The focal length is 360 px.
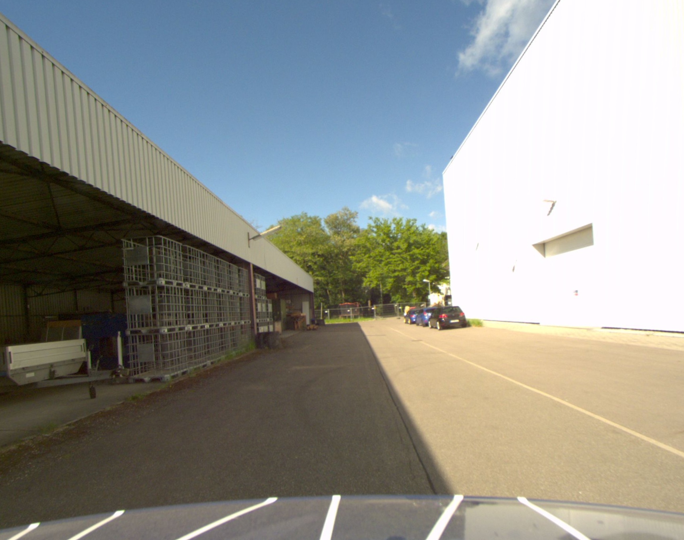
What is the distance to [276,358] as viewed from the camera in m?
13.2

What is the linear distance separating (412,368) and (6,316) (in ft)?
73.1

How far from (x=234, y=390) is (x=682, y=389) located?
334 inches

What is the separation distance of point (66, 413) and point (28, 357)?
1.23 metres

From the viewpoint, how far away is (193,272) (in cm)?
1041

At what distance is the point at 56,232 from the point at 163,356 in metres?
7.28

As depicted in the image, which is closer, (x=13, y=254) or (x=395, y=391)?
(x=395, y=391)

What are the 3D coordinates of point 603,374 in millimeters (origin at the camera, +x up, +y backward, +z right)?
(-2226, -7484, 5540)

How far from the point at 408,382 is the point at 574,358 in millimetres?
4937

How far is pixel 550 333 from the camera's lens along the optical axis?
51.6 feet

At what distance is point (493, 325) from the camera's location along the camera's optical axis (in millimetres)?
22711

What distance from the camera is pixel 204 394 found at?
24.7ft

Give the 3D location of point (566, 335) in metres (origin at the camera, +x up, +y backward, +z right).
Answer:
(-2.69, -14.63, 9.15)

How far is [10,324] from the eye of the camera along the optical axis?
762 inches

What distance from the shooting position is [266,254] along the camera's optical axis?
1929 centimetres

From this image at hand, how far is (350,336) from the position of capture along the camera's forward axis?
71.2 feet

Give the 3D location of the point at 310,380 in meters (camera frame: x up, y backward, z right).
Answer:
(-2.72, -8.57, -0.78)

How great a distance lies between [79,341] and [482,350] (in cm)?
1237

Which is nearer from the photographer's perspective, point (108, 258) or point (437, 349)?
point (437, 349)

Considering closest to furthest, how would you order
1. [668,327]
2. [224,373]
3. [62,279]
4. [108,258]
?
[224,373]
[668,327]
[108,258]
[62,279]

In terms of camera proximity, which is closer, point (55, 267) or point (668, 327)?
point (668, 327)

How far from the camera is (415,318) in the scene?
32.3m

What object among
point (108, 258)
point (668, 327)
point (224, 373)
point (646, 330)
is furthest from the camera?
point (108, 258)
